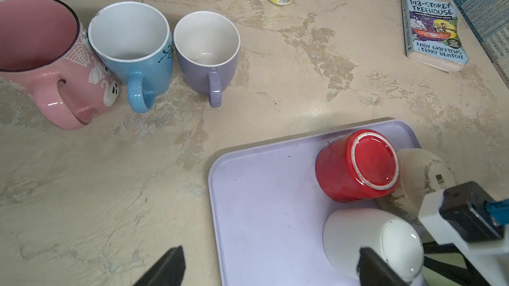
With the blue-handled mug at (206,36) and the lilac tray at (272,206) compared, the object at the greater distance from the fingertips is the blue-handled mug.
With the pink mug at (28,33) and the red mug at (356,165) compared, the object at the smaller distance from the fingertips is the red mug.
